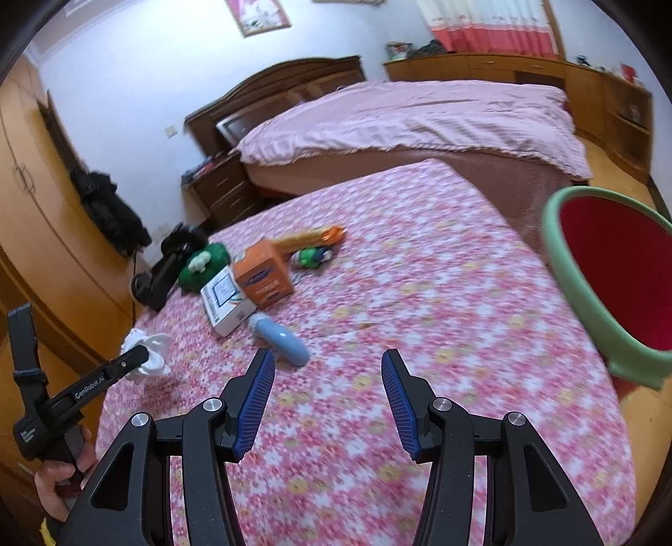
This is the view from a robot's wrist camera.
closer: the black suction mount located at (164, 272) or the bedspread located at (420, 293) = The bedspread.
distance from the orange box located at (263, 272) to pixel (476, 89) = 172 centimeters.
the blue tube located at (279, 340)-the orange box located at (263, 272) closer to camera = The blue tube.
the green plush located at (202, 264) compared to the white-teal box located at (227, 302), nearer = The white-teal box.
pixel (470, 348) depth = 16 centimeters.
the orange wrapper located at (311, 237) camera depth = 28 centimeters.
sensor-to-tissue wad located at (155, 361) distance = 21 centimeters.
